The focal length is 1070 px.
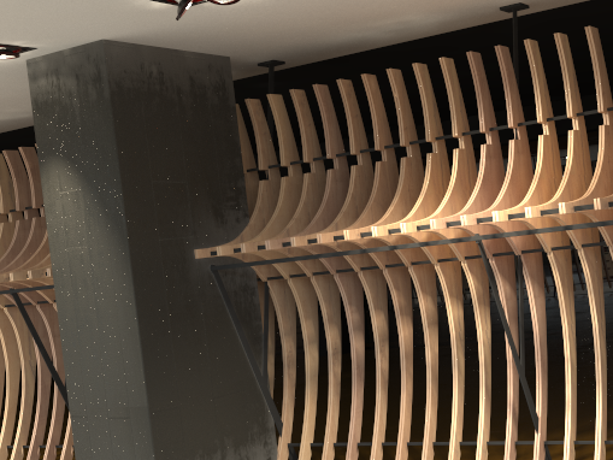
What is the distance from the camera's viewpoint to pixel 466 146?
6412 mm

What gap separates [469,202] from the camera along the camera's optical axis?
599 cm

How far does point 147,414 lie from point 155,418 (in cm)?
6

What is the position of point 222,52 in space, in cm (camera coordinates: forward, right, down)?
(687, -53, -112)

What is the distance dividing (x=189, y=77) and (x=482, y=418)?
274 centimetres

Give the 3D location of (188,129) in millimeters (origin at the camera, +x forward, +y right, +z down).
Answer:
(6641, -714, -612)

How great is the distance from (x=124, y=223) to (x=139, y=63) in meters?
0.96

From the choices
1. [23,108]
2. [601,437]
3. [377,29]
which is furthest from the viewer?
[23,108]

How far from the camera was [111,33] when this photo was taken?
6.01m

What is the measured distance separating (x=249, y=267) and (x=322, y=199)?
0.65 meters

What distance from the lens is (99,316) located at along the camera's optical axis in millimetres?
6280

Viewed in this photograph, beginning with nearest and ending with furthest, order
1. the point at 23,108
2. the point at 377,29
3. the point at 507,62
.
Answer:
the point at 507,62, the point at 377,29, the point at 23,108

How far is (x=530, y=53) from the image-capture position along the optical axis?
600cm

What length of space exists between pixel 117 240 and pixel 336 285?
5.21ft

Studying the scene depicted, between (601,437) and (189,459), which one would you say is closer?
(601,437)

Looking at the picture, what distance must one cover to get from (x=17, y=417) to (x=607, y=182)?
856cm

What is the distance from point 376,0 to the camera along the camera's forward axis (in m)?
5.85

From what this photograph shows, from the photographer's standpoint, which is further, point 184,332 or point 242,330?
point 242,330

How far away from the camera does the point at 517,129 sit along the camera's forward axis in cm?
618

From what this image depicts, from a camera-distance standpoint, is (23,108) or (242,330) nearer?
(242,330)

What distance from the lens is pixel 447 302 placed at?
643 cm

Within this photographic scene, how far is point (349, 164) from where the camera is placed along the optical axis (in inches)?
568

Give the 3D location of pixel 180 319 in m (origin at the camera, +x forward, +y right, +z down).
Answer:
(6.39, -0.74, 0.53)
